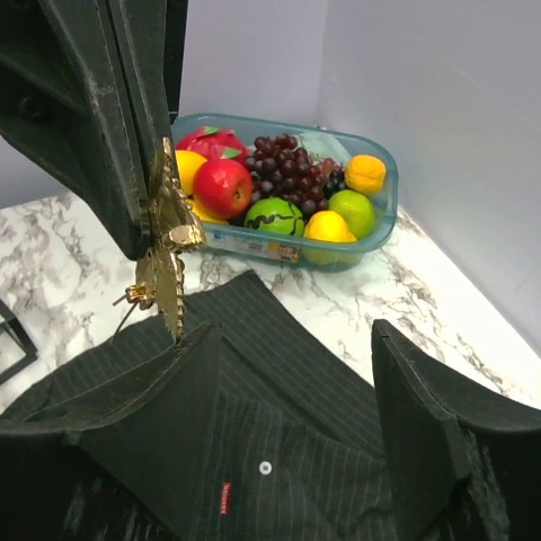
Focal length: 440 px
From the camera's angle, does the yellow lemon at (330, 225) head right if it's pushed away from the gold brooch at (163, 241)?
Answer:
Yes.
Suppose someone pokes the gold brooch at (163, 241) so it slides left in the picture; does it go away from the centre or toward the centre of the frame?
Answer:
Away from the centre.
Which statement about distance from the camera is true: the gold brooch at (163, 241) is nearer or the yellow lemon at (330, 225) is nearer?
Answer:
The gold brooch is nearer.
